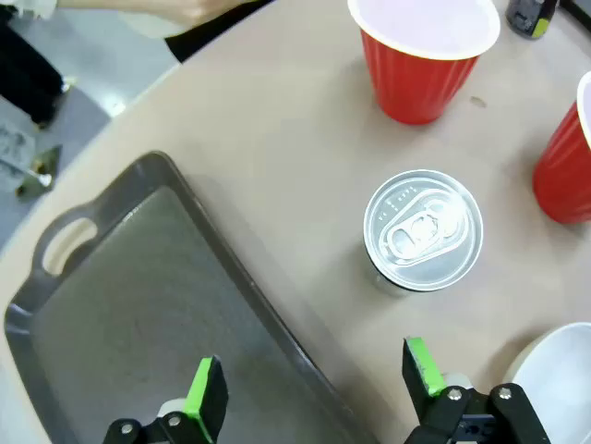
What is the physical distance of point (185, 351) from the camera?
234mm

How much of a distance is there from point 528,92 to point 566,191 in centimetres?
14.6

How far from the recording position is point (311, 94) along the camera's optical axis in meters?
0.28

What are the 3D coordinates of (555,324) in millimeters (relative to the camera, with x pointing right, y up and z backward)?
(239, -85, -222)

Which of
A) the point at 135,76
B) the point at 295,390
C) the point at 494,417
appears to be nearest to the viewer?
the point at 494,417

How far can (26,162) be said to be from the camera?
1208mm

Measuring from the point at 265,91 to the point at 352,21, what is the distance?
0.12 meters

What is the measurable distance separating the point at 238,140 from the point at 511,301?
0.27m

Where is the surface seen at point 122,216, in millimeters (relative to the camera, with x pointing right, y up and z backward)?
(-140, 10, -260)

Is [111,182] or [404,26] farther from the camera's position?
[111,182]

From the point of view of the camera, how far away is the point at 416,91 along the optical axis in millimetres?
204

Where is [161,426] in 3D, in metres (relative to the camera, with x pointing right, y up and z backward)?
(-0.038, -0.058, -0.082)

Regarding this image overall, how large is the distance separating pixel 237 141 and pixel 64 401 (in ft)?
0.94

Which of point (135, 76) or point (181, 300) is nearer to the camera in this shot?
point (181, 300)

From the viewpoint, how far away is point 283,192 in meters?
0.26

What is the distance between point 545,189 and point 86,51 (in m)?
1.99

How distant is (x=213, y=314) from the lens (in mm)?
241

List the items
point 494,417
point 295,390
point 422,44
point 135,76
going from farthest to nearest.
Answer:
1. point 135,76
2. point 295,390
3. point 422,44
4. point 494,417

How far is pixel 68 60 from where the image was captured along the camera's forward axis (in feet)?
4.58

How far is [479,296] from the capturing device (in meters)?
0.23

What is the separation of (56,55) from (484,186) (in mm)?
2151

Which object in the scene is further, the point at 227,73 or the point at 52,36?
the point at 52,36

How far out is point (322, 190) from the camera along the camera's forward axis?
0.844 ft
